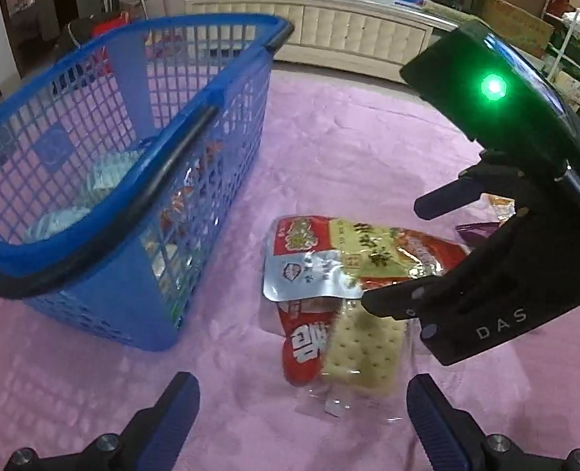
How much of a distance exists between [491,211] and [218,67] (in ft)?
0.941

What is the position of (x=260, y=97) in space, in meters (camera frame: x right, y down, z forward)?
(-0.022, -0.103, 0.228)

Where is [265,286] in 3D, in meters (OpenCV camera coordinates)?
(-0.015, 0.031, 0.196)

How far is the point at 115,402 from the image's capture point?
0.153 m

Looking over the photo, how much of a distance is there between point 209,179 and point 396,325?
5.24 inches

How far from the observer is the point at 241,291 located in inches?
8.10

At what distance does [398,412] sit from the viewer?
16.0 cm

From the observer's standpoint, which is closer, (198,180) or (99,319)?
(99,319)

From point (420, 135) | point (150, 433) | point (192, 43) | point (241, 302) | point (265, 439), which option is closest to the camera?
point (150, 433)

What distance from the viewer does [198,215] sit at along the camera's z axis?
17.9 cm

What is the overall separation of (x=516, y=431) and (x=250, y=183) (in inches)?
10.87

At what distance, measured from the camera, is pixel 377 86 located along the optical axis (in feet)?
4.543

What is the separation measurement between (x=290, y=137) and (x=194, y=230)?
177mm

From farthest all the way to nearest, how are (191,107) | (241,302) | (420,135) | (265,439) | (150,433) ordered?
(420,135) → (241,302) → (265,439) → (191,107) → (150,433)

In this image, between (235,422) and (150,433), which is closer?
(150,433)

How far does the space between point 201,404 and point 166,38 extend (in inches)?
11.82

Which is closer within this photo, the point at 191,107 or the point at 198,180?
the point at 191,107

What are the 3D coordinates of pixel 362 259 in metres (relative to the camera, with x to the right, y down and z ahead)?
(0.044, 0.014, 0.197)

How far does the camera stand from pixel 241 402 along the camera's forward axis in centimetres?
16.1

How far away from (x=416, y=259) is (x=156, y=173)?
161 mm

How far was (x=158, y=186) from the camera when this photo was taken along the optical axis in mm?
94

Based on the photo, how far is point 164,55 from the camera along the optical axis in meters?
0.263

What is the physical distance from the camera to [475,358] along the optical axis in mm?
181
